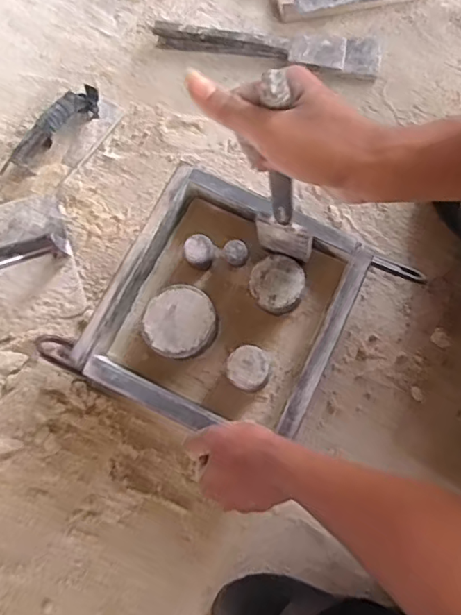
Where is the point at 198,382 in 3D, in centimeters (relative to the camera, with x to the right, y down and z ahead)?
(-3.1, 7.6, 60.3)

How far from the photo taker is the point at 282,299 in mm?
566

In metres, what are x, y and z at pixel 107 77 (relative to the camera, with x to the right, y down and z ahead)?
(-0.175, -0.331, 0.766)

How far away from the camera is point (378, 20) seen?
734 millimetres

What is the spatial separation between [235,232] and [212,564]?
0.365m

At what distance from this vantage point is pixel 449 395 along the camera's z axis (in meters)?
0.641

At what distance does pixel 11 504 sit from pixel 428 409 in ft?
1.591

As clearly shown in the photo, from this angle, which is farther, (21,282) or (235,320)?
(21,282)

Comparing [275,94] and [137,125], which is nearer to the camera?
[275,94]

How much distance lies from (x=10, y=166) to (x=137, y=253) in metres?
0.248

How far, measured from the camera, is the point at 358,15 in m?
0.734

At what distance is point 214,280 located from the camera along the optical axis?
60.9 cm

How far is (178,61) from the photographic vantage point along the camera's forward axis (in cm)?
75.3

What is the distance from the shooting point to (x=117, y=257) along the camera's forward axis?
28.48 inches

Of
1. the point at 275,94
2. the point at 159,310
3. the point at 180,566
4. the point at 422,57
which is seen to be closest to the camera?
the point at 275,94

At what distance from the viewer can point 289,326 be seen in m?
0.592

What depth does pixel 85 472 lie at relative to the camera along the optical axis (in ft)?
2.227

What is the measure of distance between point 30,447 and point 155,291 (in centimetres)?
22.5

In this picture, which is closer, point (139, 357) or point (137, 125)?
point (139, 357)

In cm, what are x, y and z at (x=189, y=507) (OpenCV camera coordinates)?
(-4.2, 22.1, 66.1)

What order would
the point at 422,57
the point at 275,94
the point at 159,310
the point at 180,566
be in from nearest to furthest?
1. the point at 275,94
2. the point at 159,310
3. the point at 180,566
4. the point at 422,57

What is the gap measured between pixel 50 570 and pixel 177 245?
1.248ft

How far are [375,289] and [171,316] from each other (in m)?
0.266
